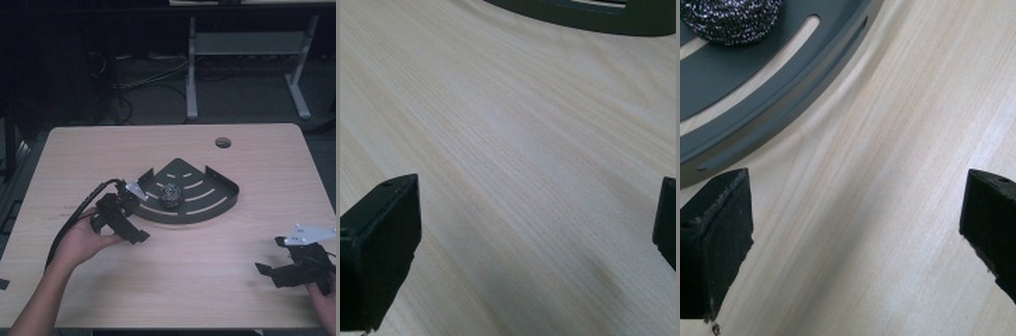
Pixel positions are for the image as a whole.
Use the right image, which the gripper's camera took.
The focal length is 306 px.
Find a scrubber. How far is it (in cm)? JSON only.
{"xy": [725, 17], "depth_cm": 14.5}
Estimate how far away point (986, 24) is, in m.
0.181
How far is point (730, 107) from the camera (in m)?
0.170
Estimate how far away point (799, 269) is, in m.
0.158
